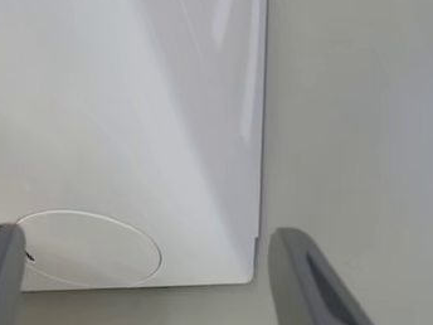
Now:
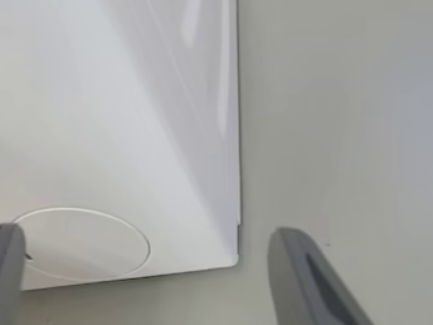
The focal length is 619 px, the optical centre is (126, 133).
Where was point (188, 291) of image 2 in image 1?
[196, 304]
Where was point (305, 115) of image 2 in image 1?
[331, 126]
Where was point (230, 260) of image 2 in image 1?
[246, 276]
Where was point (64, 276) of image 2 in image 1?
[67, 280]
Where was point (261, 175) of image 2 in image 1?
[281, 187]
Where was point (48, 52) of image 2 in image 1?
[67, 46]
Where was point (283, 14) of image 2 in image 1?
[314, 18]
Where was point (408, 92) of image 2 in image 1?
out of view
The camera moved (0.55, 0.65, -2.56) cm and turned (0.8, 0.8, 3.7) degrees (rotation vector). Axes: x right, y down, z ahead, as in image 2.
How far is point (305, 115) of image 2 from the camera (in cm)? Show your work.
In image 1: (331, 126)
Lens distortion: small
Without the rotation = (331, 126) rotated by (-0.8, -0.8, -3.7) degrees = (321, 122)
Disparity in x = 321 - 305 = 16 px
Pixels from centre = 321 - 126 = 195 px
Depth = (focal length * move right - pixels from centre * move ahead) / disparity = (619 * 0.55 - 195 * (-2.56)) / 16 = (340.45 - (-499.2)) / 16 = 839.65 / 16 = 52.5 cm
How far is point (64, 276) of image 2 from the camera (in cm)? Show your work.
In image 1: (67, 280)
Lens distortion: small
Without the rotation = (67, 280) rotated by (-0.8, -0.8, -3.7) degrees = (68, 293)
Disparity in y = 293 - 276 = 17 px
Pixels from centre = 293 - 133 = 160 px
Depth = (focal length * move down - pixels from centre * move ahead) / disparity = (619 * 0.65 - 160 * (-2.56)) / 17 = (402.35 - (-409.6)) / 17 = 811.95 / 17 = 47.8 cm
